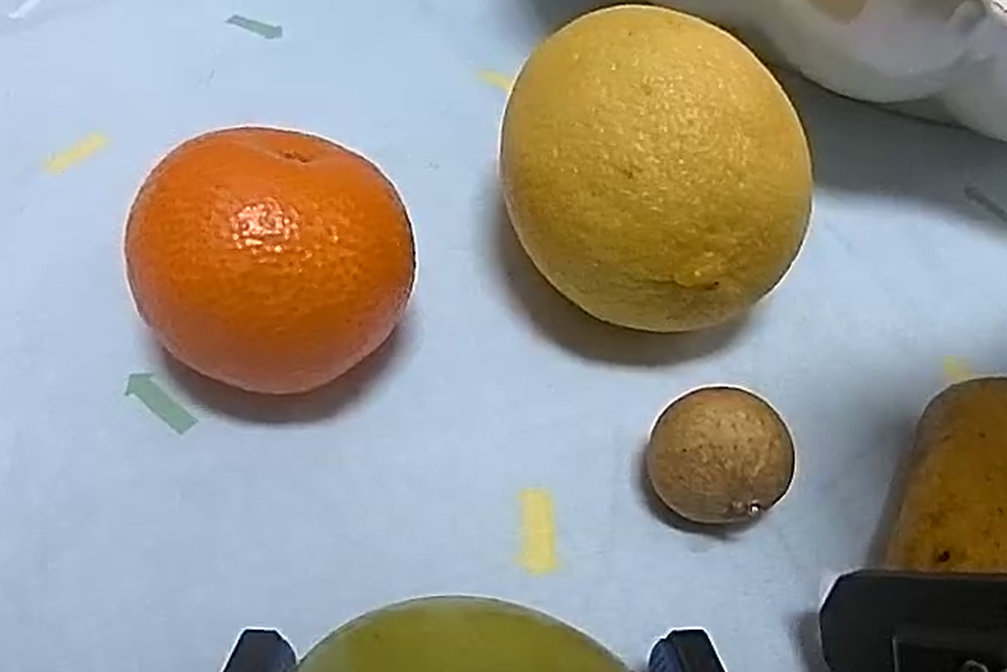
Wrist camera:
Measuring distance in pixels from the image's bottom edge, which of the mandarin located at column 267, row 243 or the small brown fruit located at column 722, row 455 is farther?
the mandarin
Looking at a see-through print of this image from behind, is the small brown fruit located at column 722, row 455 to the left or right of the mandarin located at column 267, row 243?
left
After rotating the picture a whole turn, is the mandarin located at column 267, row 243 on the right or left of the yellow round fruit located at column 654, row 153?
left
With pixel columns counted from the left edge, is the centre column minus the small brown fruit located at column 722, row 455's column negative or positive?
negative
